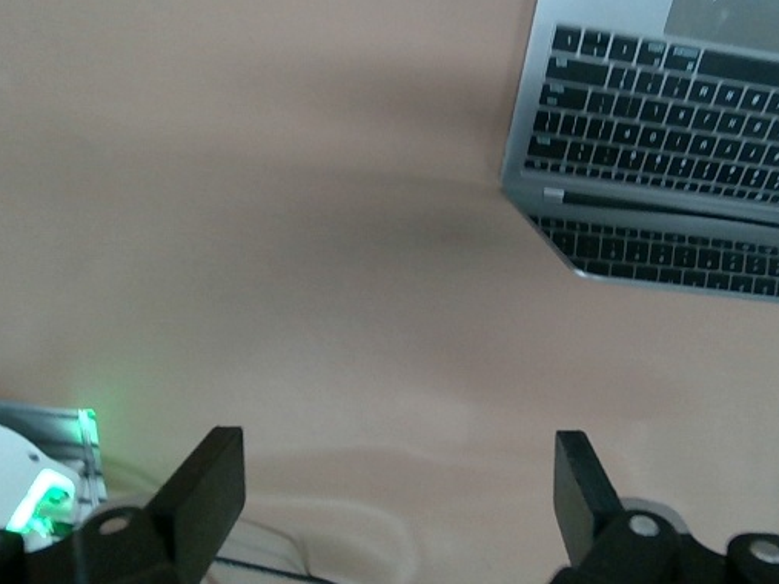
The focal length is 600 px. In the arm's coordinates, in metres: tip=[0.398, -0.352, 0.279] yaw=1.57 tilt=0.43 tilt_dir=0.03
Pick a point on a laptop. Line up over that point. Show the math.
Laptop: pixel (712, 106)
Where the gripper would land: (413, 110)
Offset right in the picture: about 0.205 m
Offset up in the picture: about -0.001 m
Picture right, in the arm's axes = (cos(yaw), sin(yaw)) = (cos(1.57), sin(1.57)) = (0.001, 1.000)
Picture up, in the arm's axes = (-sin(yaw), cos(yaw)) = (-1.000, 0.001)
Move = offset right * picture right + offset up * picture up = 0.205 * (0.001, 1.000) + (-0.001) * (-1.000, 0.001) = (0.001, 0.205) m
New position = tip + move = (0.398, -0.352) + (0.001, 0.205) = (0.399, -0.147) m
Distance to move = sqrt(0.001^2 + 0.205^2) = 0.205 m
Lined up before moving (within 0.02 m)? 0.205 >= 0.02, so no
